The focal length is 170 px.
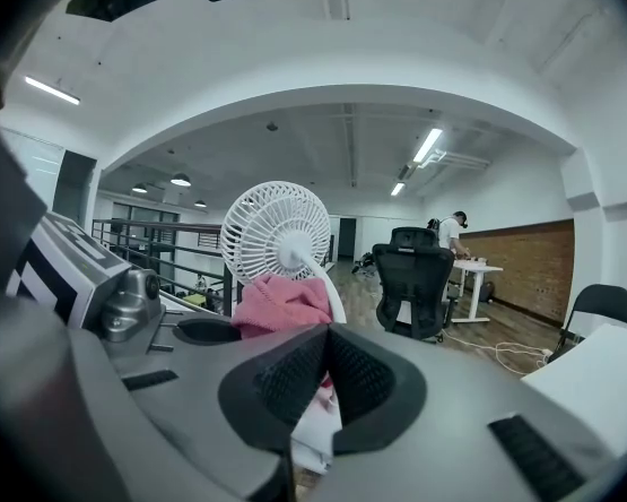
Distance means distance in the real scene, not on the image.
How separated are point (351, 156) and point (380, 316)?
13.245ft

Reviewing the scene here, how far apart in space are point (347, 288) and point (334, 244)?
2.551 metres

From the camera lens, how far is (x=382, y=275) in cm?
110.8

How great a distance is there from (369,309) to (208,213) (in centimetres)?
649.5

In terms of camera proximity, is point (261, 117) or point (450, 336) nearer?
point (450, 336)

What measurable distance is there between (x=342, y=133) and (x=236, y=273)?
3836 mm

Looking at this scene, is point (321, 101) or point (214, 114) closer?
point (321, 101)

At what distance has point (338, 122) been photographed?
271.3cm

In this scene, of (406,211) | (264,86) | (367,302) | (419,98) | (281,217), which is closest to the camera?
(281,217)

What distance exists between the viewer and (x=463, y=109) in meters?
0.773

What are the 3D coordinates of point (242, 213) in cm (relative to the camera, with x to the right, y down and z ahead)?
(-7.2, -3.7, 16.2)

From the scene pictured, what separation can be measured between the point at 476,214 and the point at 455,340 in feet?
9.717

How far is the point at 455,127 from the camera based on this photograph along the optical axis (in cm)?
183.7

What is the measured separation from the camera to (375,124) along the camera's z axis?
2.609 m

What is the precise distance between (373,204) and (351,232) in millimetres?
1188

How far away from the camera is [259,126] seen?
115.71 inches

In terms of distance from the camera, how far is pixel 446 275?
0.780m

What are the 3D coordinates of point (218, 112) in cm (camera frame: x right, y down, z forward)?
(-96.2, -131.4, 123.8)

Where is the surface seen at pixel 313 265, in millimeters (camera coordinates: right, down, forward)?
(0, 14, 168)

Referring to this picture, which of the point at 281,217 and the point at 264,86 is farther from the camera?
the point at 264,86

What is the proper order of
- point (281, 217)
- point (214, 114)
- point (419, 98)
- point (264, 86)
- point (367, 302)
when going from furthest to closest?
point (367, 302) → point (214, 114) → point (264, 86) → point (419, 98) → point (281, 217)

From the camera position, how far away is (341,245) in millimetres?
5645

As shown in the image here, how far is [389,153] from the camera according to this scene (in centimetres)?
350.2
